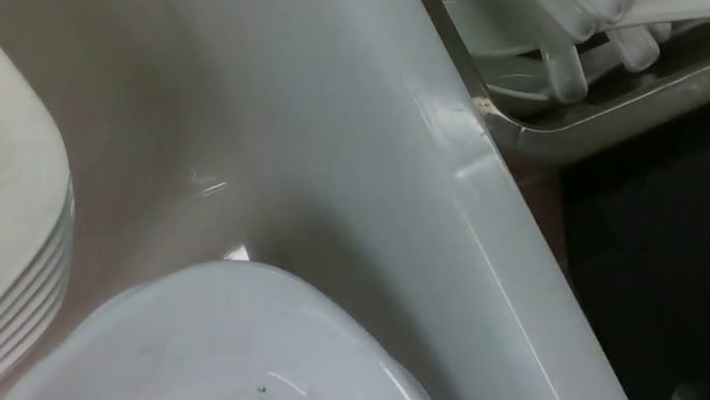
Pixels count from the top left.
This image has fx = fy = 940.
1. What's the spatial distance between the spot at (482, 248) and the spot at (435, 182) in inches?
0.9 inches
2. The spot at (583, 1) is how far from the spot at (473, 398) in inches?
6.7 inches
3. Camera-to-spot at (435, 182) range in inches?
9.9 inches
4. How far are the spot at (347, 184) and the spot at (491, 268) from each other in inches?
3.0 inches
